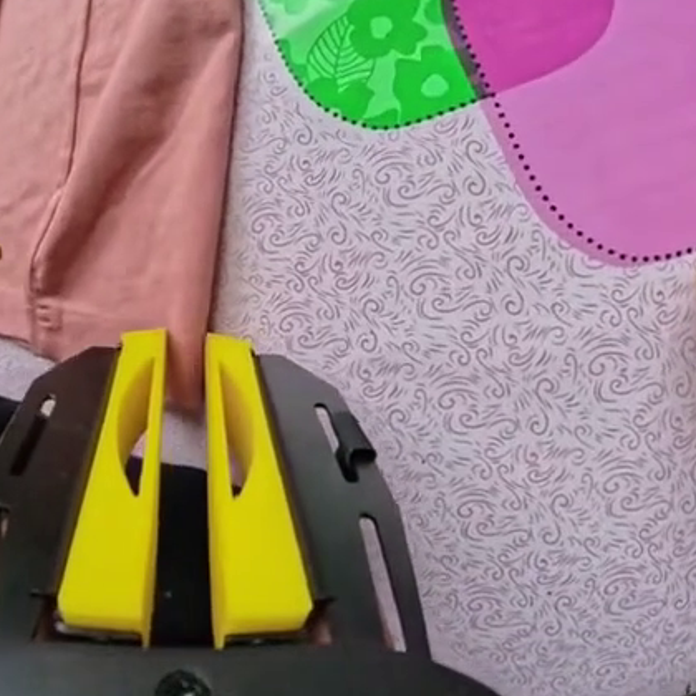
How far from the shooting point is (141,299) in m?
0.198

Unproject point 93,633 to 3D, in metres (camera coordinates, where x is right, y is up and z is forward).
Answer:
(-0.032, -0.041, 0.050)

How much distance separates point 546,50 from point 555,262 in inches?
2.95

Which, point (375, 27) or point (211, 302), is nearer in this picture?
point (375, 27)

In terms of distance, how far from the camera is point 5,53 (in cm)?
21.6

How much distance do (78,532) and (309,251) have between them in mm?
142

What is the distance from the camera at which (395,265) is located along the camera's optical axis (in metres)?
0.173

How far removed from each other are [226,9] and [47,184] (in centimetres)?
14.2

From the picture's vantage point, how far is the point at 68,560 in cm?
5.5

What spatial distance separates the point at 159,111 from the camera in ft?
0.599

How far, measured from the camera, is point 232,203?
18.7 cm

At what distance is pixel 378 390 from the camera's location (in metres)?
0.180

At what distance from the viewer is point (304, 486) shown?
3.19 inches

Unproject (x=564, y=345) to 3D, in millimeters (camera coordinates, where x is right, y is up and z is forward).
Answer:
(76, 0, 158)

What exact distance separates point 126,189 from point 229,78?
0.236ft

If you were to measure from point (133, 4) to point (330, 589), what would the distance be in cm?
26.3

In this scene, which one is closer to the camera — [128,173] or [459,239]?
[459,239]

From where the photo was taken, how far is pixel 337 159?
0.173 m

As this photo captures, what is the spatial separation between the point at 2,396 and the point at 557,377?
319 millimetres

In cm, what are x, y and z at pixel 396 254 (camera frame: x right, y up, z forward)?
(1.9, 3.4, 17.2)
